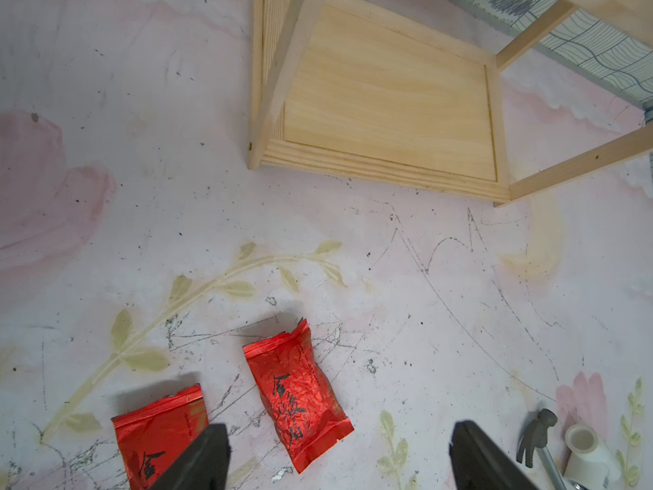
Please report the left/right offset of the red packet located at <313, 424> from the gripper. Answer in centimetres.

2 left

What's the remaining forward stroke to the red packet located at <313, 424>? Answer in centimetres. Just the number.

10

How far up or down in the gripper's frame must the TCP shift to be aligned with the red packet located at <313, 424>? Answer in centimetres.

13 down

